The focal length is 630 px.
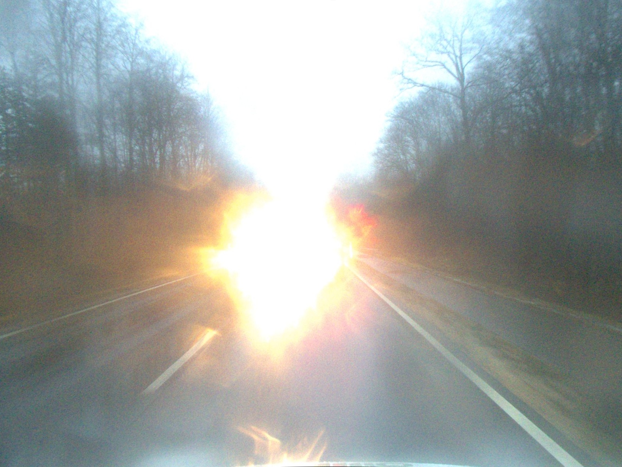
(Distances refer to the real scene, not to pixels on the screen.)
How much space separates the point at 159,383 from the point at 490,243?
93.2ft

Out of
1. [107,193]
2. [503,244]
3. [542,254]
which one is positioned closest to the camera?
[542,254]

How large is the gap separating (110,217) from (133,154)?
7023 millimetres

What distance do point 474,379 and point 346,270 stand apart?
17290 millimetres

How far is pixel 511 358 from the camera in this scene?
8212 mm

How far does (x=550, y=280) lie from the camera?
68.5 ft

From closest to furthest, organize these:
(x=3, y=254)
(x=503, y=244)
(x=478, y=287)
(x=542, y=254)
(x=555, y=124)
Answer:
(x=478, y=287) → (x=3, y=254) → (x=555, y=124) → (x=542, y=254) → (x=503, y=244)

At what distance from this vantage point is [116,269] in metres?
41.7

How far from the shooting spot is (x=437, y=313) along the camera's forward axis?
12.9 meters

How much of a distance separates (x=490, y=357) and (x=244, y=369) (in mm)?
3315

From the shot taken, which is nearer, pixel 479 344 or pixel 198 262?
pixel 479 344

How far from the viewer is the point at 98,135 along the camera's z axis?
41.4 meters

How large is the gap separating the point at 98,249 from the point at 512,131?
88.6ft

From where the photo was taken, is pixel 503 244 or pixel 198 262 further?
pixel 198 262

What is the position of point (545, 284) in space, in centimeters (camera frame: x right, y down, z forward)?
(790, 162, 2087)

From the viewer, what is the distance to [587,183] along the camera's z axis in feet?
68.0

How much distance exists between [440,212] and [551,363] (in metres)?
50.1

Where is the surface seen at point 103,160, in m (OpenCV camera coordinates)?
(-13.62, -4.58, 41.64)

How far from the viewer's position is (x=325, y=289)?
78.9 feet

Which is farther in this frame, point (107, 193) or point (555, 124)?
point (107, 193)

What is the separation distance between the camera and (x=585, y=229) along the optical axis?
25229mm

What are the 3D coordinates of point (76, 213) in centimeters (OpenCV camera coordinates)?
(-1358, -110, 3672)

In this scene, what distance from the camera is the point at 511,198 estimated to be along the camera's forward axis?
27.8 metres
